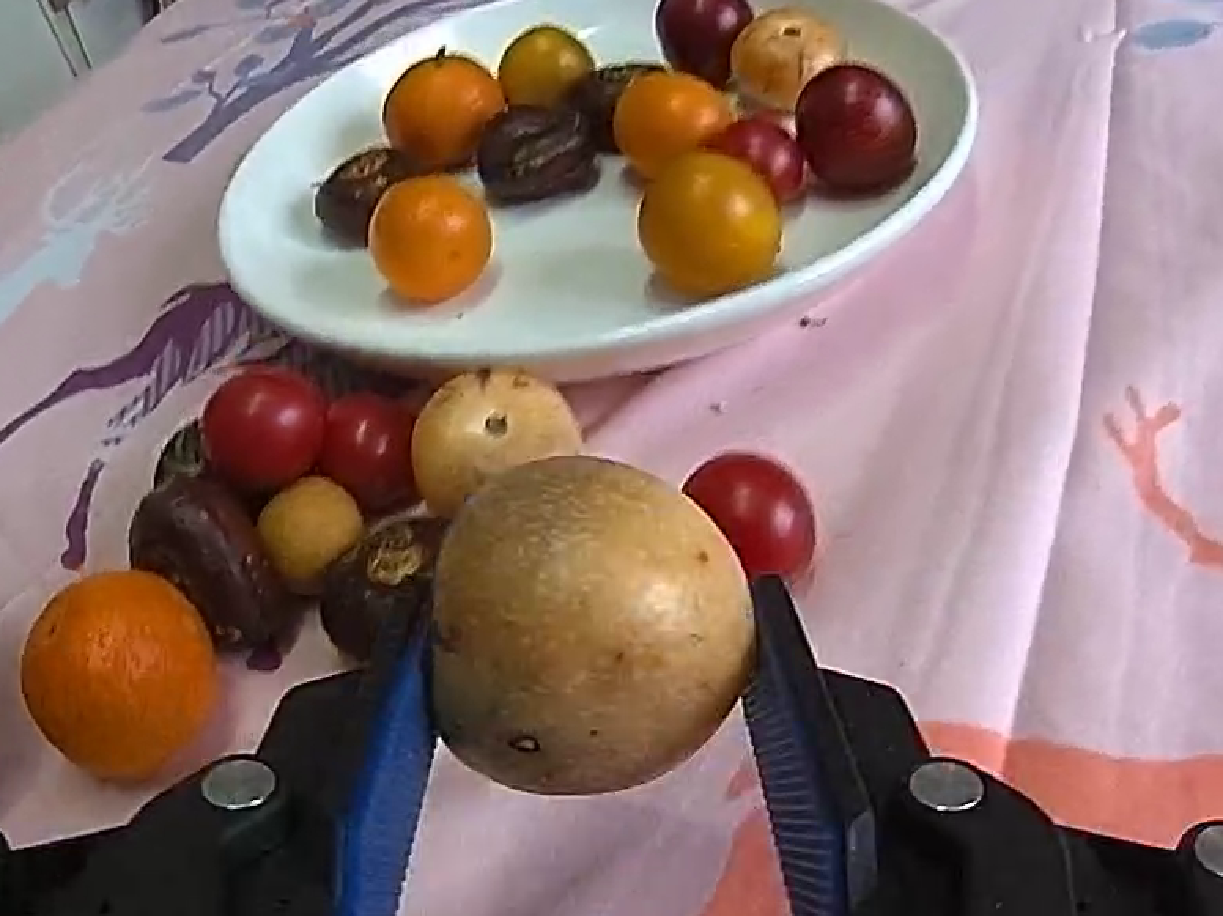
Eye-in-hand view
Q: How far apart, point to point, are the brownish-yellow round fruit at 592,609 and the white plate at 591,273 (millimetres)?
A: 195 millimetres
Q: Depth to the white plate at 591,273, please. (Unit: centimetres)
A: 29.2 centimetres
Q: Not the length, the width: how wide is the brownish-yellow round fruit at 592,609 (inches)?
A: 1.5 inches
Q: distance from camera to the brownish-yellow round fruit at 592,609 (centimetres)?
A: 10.4 centimetres
